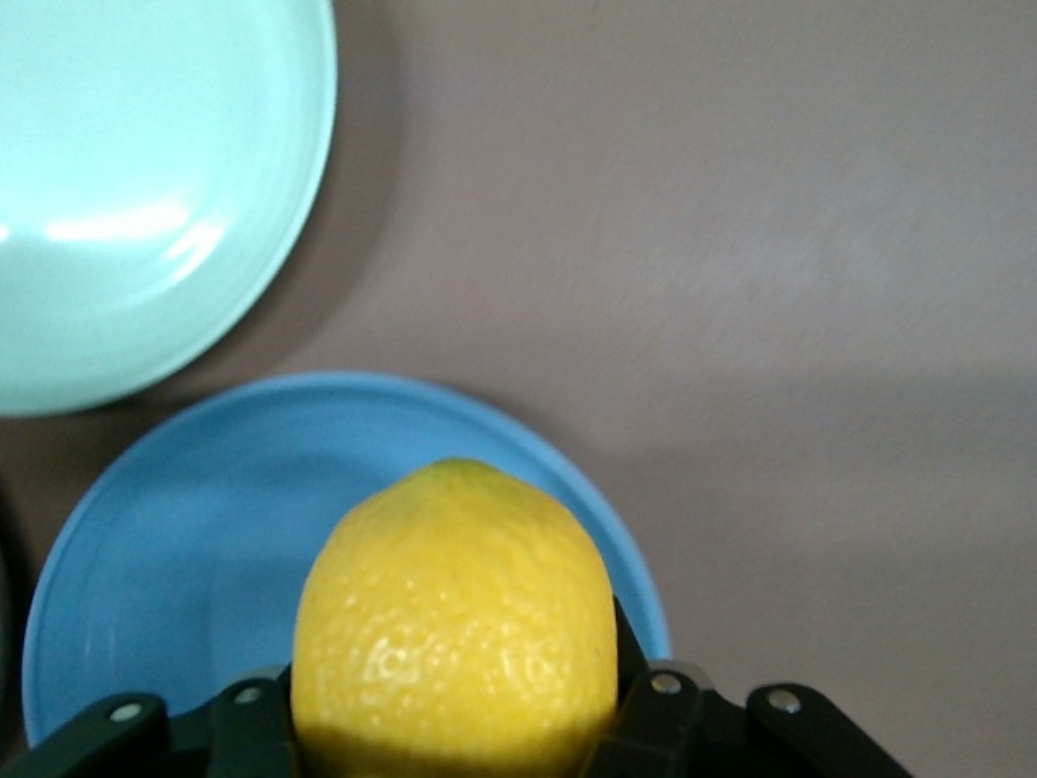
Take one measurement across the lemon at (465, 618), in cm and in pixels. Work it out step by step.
Real size: about 5.6 cm
Opposite edges: (297, 618), (614, 618)
Size in the image = 614 - 297 = 317 px
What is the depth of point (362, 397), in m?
0.190
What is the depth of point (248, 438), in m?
0.192
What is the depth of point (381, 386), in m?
0.187
